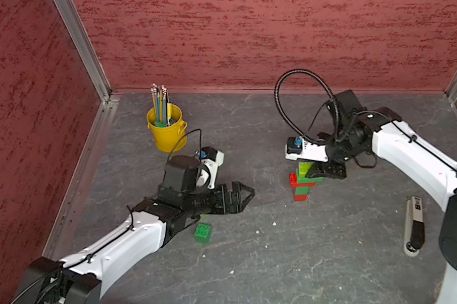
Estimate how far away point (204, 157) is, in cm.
79.8
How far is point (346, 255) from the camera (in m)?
0.887
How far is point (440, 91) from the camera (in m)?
1.276
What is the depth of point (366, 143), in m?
0.667
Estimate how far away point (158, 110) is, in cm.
101.3
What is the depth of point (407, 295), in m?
0.832
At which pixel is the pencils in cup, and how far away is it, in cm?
(160, 104), 100.8 cm
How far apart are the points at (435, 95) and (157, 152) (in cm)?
92.9
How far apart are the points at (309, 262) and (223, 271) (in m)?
0.205
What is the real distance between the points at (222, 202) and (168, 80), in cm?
61.5
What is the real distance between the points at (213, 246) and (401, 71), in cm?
80.5
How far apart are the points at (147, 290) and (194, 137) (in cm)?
44.9
